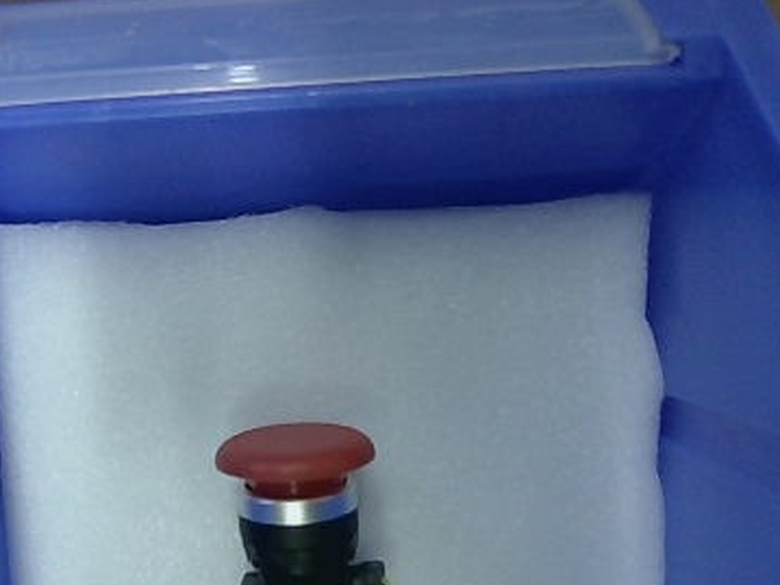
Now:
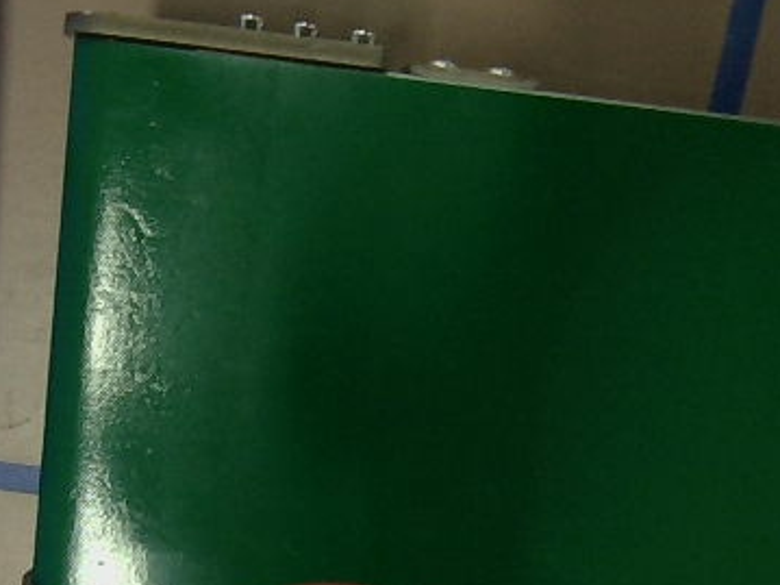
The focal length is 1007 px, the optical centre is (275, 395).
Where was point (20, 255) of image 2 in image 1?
out of view
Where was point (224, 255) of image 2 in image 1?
out of view
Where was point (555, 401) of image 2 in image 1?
out of view
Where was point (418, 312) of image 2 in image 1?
out of view
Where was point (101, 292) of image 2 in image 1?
out of view
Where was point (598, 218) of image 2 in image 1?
out of view
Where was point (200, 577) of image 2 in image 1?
out of view
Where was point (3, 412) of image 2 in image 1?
out of view
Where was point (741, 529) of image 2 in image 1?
out of view
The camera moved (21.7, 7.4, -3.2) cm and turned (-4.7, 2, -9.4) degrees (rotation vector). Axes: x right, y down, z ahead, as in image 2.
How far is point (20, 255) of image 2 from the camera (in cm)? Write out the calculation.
Same point in image 1: out of view, so can't triangulate
Depth by eye ~ 33.2 cm
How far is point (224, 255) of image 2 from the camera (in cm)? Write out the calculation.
Same point in image 1: out of view, so can't triangulate
Depth by eye ~ 26.2 cm
